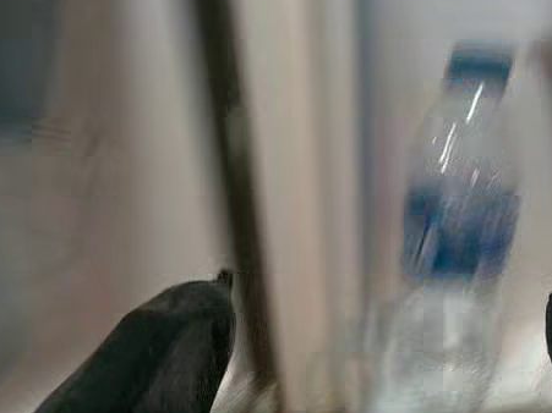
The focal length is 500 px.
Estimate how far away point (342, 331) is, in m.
0.30
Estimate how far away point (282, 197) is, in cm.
28.3
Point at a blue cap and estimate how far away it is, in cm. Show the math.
Position in the image: (496, 67)
Edge pixels: (449, 60), (510, 66)
Size in the image = √((510 − 449)² + (66 − 60)²) = 61 px
True size ≈ 3.4 cm
Distance from the camera = focal length × true size / size in the image = 500 × 3.4 / 61 = 27.9 cm
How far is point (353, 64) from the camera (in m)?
0.23
